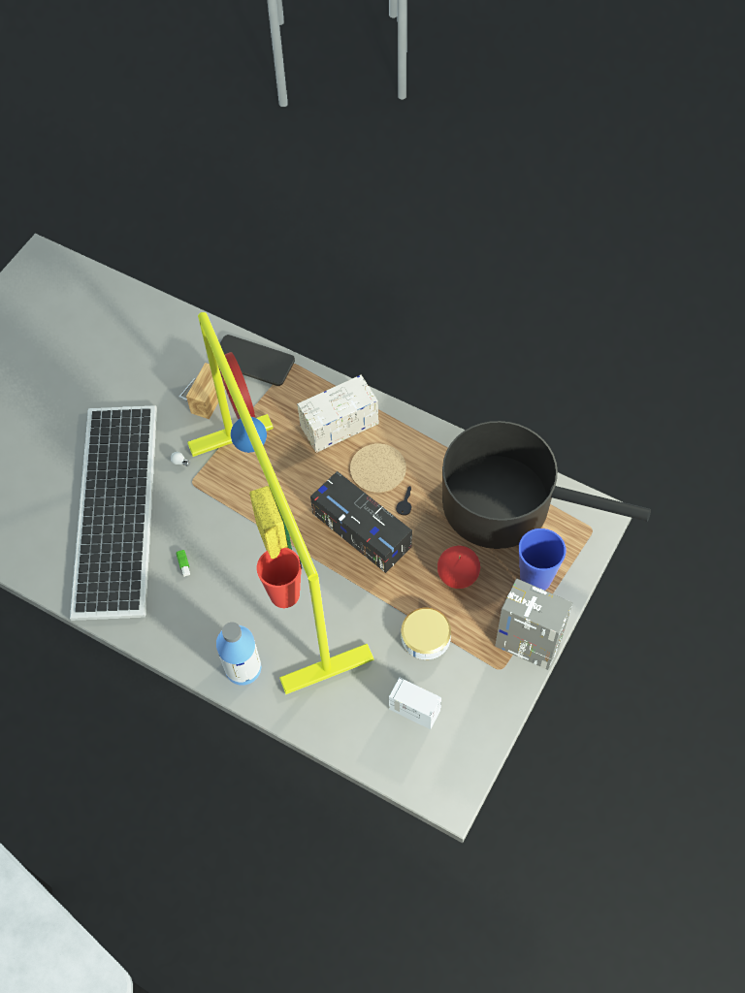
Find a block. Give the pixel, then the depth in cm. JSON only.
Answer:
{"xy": [203, 394], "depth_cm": 228.8}

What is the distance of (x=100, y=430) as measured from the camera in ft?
7.57

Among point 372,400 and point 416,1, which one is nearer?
point 372,400

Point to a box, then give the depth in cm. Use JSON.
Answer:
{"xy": [339, 413], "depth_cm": 223.3}

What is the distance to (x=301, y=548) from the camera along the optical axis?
5.793 feet

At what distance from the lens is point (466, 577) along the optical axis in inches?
82.55

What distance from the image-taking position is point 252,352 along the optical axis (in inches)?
94.16

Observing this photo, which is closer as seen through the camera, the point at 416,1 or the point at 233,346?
the point at 233,346

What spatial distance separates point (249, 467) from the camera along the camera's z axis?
2275mm

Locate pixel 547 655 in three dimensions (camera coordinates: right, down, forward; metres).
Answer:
(0.289, 0.262, 2.018)

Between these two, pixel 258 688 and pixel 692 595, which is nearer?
pixel 258 688

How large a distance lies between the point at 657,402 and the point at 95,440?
1663 millimetres

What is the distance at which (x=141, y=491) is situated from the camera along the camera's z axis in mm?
2238

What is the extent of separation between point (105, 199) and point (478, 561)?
2150 millimetres

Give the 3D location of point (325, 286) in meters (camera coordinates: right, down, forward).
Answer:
(-0.136, -0.609, 3.544)

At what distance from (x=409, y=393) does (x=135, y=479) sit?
4.129 feet

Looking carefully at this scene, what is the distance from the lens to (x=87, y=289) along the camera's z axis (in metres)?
2.49

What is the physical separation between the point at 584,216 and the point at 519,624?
2.02 meters

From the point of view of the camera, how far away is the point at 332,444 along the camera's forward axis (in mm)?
2292
